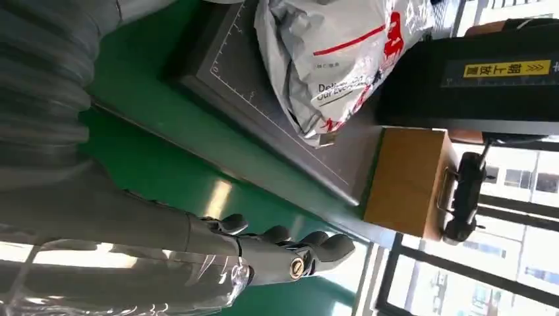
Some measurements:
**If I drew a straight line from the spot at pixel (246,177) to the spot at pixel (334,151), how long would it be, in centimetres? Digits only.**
14.2

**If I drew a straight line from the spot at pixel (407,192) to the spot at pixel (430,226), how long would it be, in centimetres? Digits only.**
7.9

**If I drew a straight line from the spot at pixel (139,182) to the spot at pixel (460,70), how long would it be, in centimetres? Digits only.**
47.8

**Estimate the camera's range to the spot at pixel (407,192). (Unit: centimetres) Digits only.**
57.1

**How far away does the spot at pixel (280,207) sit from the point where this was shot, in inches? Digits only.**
17.1

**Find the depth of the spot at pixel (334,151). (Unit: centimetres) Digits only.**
41.3

